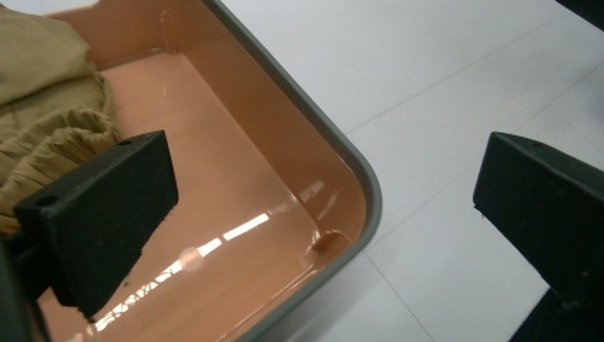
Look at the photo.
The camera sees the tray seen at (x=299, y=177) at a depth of 22 cm.
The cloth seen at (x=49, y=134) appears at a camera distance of 15 cm.
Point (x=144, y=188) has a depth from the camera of 7 cm.
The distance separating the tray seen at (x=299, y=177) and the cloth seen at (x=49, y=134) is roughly 15 cm.
